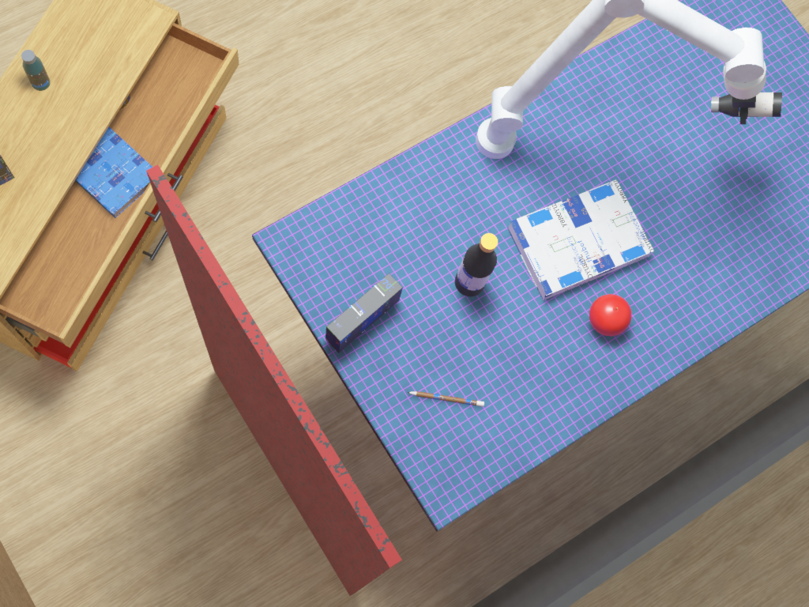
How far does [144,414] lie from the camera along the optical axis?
281.0cm

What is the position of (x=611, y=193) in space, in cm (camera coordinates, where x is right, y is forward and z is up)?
(41.6, 214.6, 22.1)

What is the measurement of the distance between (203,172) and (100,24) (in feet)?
1.778

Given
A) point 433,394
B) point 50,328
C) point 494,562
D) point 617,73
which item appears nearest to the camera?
point 433,394

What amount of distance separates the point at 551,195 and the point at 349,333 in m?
0.526

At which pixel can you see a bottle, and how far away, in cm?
[761, 108], 197.3 cm

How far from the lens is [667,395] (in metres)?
2.956

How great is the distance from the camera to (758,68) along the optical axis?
5.648 feet

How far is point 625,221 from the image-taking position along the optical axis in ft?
6.989

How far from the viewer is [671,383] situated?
2967 mm

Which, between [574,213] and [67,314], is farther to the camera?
[67,314]

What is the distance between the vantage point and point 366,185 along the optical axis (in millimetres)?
2139

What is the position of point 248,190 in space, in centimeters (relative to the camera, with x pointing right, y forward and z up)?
(-44.0, 301.9, 31.7)

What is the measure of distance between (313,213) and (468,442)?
541 mm

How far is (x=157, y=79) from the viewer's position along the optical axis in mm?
2683

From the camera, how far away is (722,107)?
200.1cm

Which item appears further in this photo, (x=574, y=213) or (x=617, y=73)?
(x=617, y=73)

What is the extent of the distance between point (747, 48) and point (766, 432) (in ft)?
2.926
